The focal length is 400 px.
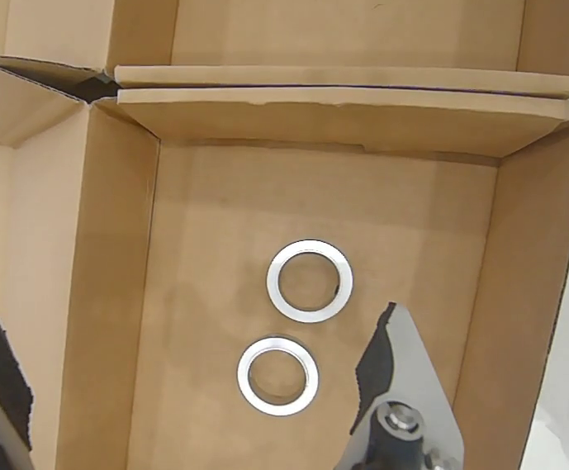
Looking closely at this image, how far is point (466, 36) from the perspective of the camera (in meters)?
0.257

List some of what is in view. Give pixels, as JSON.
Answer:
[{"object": "rings", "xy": [278, 374]}]

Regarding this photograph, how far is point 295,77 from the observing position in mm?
197

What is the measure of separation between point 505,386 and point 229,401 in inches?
6.00

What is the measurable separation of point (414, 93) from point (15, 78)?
201mm

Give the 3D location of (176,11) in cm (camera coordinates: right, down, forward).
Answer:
(-7.2, -15.2, 27.4)

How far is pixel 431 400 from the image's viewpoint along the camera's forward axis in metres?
0.094

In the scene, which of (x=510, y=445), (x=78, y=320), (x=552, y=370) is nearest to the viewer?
(x=510, y=445)

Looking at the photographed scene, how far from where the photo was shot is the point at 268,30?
26.9cm

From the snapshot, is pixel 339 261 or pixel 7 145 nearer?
pixel 339 261

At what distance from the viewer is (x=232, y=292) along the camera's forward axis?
0.259 metres

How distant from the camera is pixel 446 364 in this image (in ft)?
0.818

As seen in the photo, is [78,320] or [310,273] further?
[310,273]

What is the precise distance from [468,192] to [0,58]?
0.264m

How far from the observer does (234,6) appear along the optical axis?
27.1cm

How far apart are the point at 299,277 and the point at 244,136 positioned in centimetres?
9.3

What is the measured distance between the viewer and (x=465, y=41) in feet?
0.844

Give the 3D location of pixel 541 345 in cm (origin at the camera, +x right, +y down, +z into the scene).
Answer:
(10.5, 4.6, 18.4)
